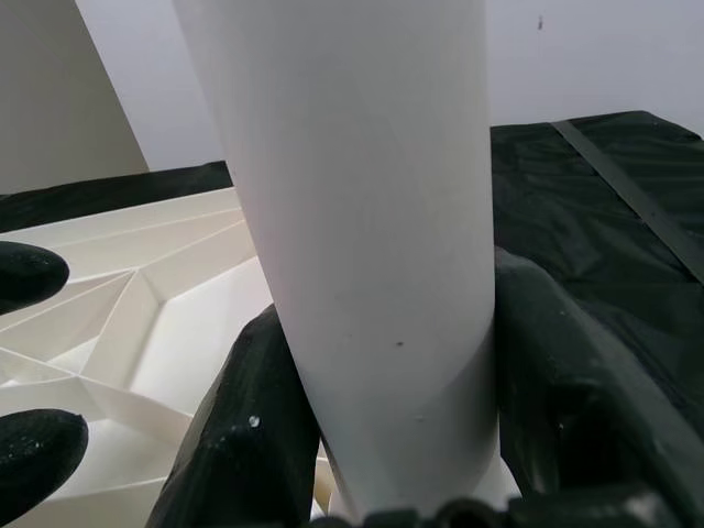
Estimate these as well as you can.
- For the point at (371, 378) and the point at (550, 46), whose distance to the camera is larger?
- From the camera's viewpoint, the farther of the point at (371, 378) and the point at (550, 46) is the point at (550, 46).
- From the camera, how far is the point at (131, 85)?
- In camera coordinates, the point at (131, 85) has a depth of 553 millimeters.
- Quick one: depth of the point at (630, 145)?
- The point at (630, 145) lies at roughly 478 millimeters from the camera.
- In this picture, how far from the camera is the point at (562, 128)?
- The estimated depth of the point at (562, 128) from the camera is 530 millimeters.
- How far from the camera would you say the point at (431, 366) is?
- The range from the camera to the point at (431, 366) is 63 millimeters.
